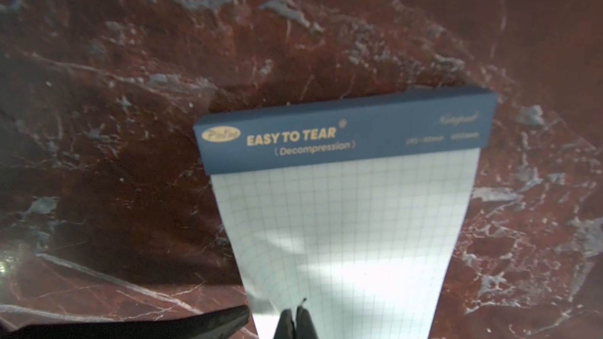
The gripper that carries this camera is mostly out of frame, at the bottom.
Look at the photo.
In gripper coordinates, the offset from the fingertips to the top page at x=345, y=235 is 23 mm to the right, 13 mm up and 31 mm forward.
